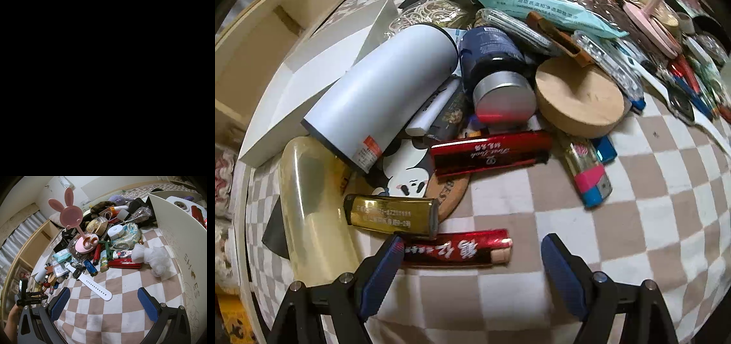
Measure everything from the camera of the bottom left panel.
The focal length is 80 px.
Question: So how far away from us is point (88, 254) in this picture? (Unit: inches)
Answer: 11.1 inches

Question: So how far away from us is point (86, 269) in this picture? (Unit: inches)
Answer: 9.9 inches

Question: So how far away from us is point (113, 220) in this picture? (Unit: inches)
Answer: 10.9 inches

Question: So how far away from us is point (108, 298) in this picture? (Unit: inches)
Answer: 5.9 inches

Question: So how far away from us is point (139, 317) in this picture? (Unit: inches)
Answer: 3.9 inches

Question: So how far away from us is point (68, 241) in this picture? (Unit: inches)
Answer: 16.2 inches

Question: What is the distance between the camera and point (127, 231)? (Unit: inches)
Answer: 8.7 inches

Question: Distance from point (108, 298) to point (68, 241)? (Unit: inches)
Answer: 15.4 inches

